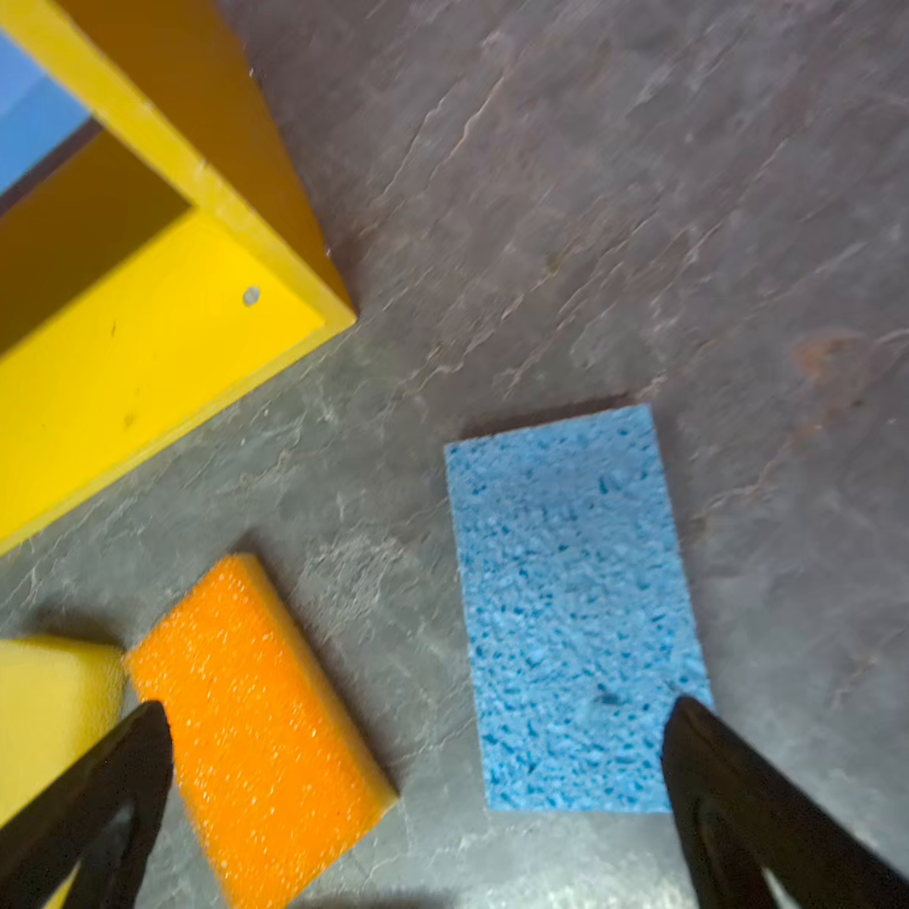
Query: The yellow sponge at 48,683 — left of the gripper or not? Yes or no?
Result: Yes.
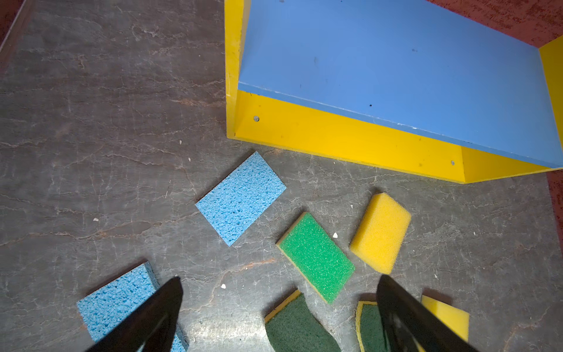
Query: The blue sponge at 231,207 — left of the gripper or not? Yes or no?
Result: Yes.
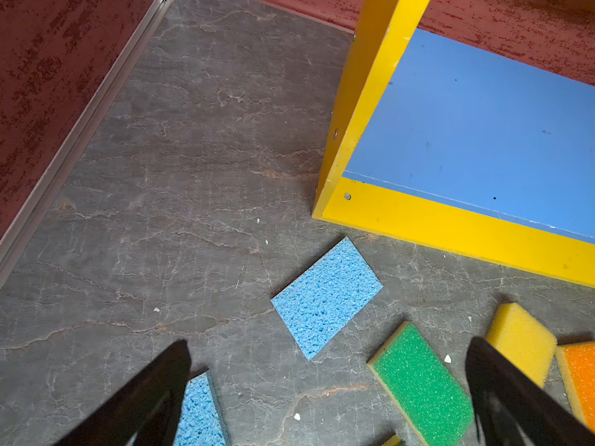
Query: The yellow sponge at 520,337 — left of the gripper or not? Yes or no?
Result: No.
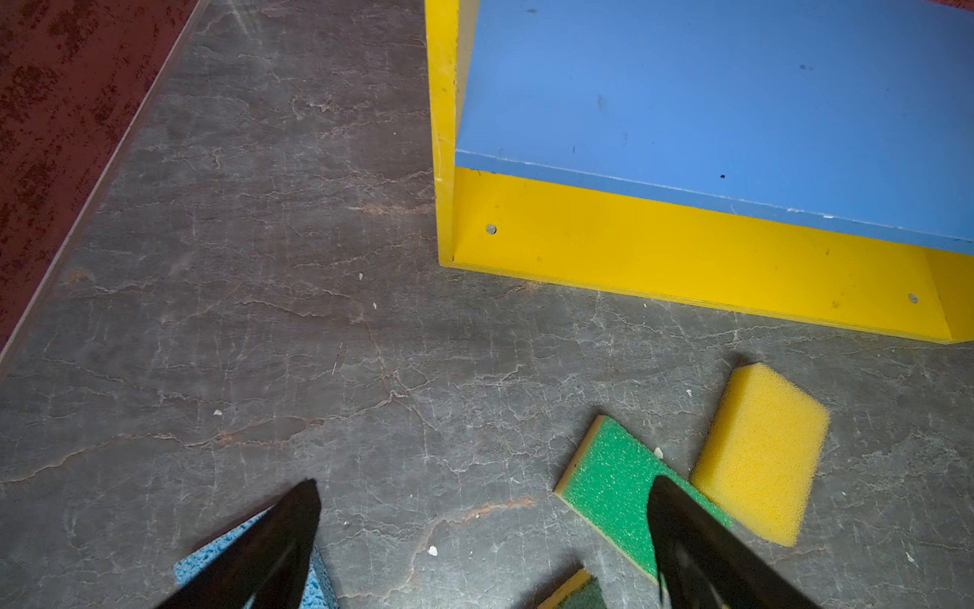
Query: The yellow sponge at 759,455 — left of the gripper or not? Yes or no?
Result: No.
